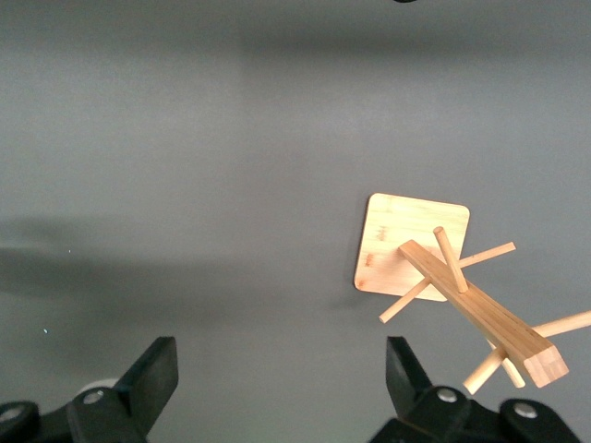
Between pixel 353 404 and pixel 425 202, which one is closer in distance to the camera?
pixel 425 202

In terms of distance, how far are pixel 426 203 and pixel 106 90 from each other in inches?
20.57

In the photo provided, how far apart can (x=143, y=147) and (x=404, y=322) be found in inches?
20.19

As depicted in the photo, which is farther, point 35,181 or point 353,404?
point 353,404

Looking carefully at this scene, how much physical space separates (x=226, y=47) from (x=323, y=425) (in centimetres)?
65.2

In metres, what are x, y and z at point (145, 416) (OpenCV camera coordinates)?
(-0.054, 0.068, 0.124)

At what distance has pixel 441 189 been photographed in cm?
56.4

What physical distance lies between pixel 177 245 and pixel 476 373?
1.516ft

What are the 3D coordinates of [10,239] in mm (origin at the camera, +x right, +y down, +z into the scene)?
(-472, 27, 581)

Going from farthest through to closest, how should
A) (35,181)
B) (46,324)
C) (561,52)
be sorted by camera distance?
(46,324), (35,181), (561,52)

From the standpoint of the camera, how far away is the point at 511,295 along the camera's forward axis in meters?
0.595

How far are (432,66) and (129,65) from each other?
1.494 ft

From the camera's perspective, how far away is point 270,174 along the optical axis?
0.562 metres

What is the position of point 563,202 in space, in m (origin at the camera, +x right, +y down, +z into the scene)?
(0.426, -0.033, 0.567)

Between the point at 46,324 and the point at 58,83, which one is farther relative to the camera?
the point at 46,324

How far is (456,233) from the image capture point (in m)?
0.566

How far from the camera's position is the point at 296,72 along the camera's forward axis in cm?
53.5

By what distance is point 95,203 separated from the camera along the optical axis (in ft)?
1.871

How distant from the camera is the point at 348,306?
23.60 inches

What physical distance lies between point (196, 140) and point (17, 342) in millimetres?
472

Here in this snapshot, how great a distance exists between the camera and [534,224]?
57.4 centimetres

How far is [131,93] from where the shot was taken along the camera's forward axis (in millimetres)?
541

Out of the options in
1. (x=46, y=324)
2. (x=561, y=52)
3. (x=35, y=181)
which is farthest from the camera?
(x=46, y=324)
